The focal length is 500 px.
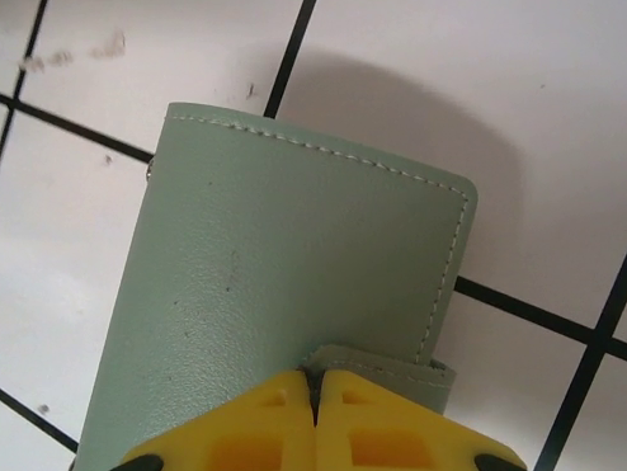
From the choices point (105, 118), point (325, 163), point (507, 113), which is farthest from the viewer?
point (105, 118)

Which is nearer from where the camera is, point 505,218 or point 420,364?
point 420,364

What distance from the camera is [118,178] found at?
0.163 metres

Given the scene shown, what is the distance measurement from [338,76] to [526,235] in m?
0.065

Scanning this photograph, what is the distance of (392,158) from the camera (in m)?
0.101

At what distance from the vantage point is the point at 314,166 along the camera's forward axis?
0.330 feet

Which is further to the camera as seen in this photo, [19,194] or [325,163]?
[19,194]

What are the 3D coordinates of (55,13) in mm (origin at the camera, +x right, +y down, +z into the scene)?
(-91, -79, 172)

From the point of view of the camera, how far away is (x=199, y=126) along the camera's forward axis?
10.6 centimetres

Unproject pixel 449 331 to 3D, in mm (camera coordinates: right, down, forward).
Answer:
(35, 25, 129)

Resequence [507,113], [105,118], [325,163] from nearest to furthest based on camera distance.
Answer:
[325,163], [507,113], [105,118]

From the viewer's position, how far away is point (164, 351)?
10.5cm

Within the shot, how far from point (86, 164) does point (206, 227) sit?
87 mm

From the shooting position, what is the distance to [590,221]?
11.9 centimetres

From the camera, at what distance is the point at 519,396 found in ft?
0.407

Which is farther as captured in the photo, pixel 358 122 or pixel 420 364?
pixel 358 122

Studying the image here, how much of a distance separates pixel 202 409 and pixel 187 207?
0.041 m

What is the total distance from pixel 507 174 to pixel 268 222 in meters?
0.063

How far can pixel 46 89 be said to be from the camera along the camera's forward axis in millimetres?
173

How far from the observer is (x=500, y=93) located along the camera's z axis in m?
0.125

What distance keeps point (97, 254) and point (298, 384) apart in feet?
0.355

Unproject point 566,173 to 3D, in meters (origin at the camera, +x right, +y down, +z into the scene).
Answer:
(0.061, -0.015, 0.120)

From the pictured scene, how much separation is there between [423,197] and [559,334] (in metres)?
0.051
